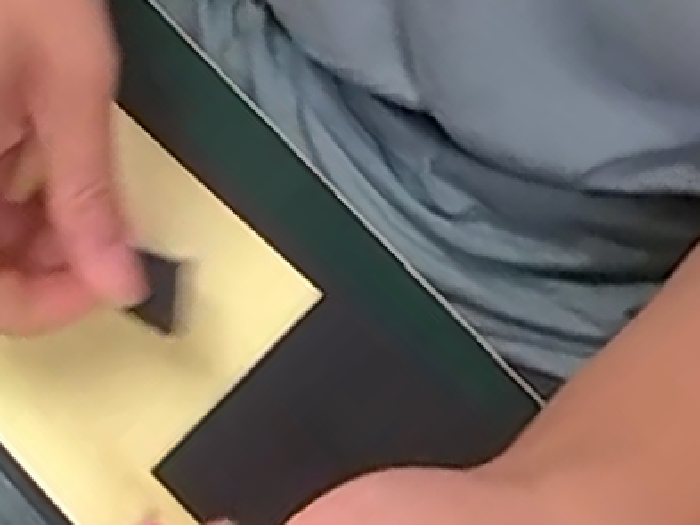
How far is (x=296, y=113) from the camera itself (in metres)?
0.446

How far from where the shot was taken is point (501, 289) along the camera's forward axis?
472 mm

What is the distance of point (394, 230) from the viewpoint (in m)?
0.458

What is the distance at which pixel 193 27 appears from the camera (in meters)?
0.462

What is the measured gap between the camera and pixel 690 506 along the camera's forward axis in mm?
279

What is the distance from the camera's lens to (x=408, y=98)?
38.3 cm

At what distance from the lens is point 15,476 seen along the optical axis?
11.95 inches

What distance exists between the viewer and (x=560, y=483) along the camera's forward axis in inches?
10.77

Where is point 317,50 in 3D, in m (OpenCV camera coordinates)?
(-0.013, -0.075, 0.364)

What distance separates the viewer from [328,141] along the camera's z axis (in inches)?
17.57
